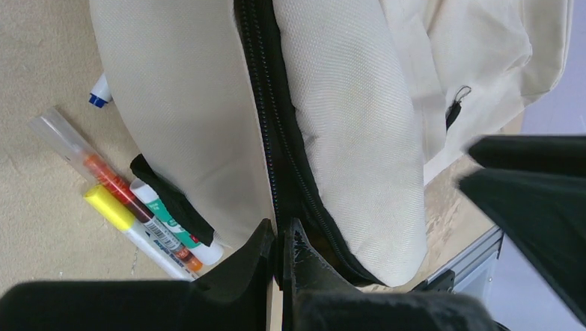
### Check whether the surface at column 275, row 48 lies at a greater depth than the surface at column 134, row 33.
no

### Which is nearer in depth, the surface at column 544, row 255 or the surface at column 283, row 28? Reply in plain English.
Depth-wise, of the surface at column 544, row 255 and the surface at column 283, row 28, the nearer is the surface at column 283, row 28.

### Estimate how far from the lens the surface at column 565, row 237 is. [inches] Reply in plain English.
From the lens, the surface at column 565, row 237 is about 4.8 in away.

